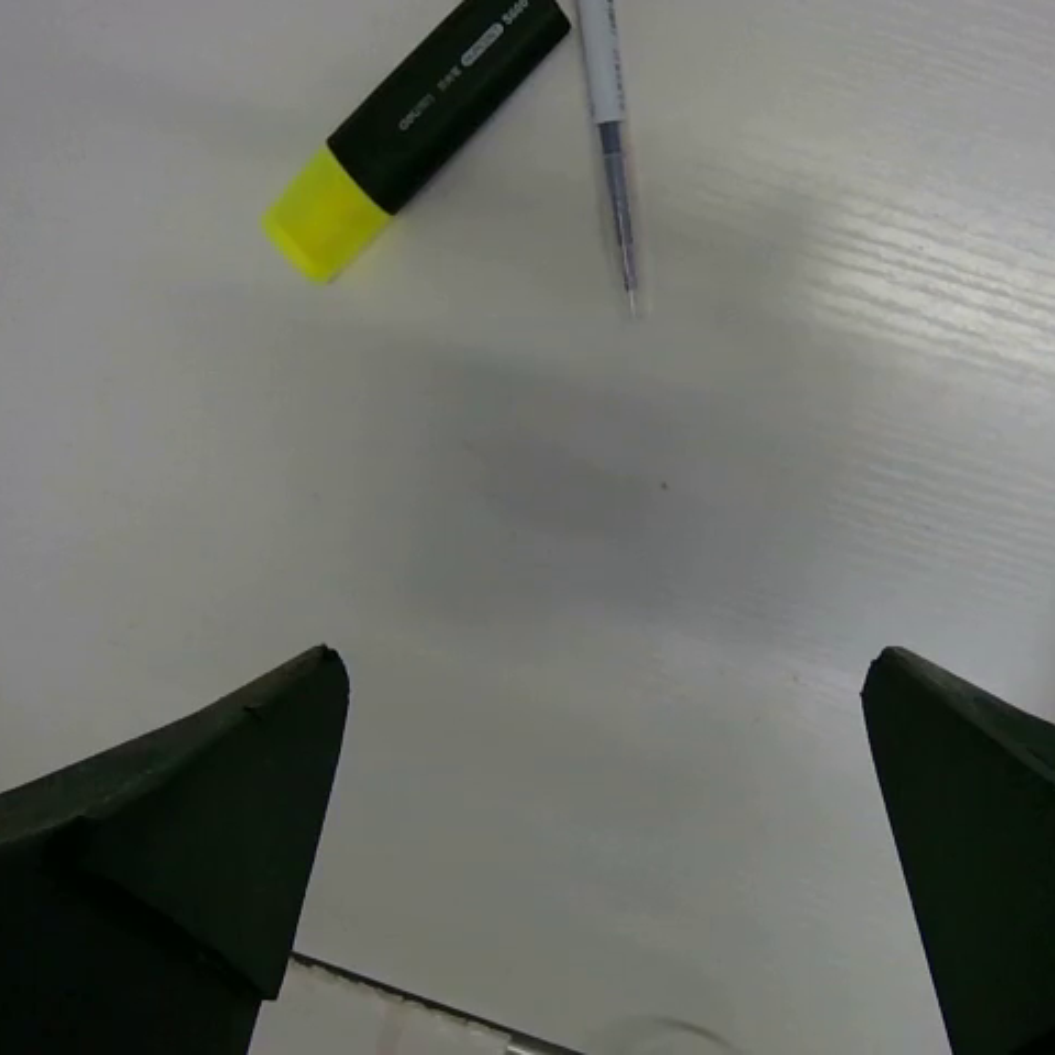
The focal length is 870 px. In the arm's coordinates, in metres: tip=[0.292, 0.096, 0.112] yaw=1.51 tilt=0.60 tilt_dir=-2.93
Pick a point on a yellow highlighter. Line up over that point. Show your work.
Yellow highlighter: at (484, 49)
Where the gripper would land: (683, 493)
Error right in the picture ≈ -0.054 m
Error up in the picture ≈ 0.124 m
Picture right, in the arm's axes = (cos(yaw), sin(yaw)) = (cos(1.51), sin(1.51)) = (0.061, 0.998)
Picture up, in the arm's axes = (-sin(yaw), cos(yaw)) = (-0.998, 0.061)
Move = error right × picture right + error up × picture up = -0.054 × (0.061, 0.998) + 0.124 × (-0.998, 0.061) = (-0.127, -0.046) m
Goal = tip + move = (0.292, 0.096) + (-0.127, -0.046) = (0.165, 0.050) m
Length of the move = √((-0.127)² + (-0.046)²) = 0.135 m
Lined up to begin with (within 0.02 m)? 0.135 ≥ 0.02, so no
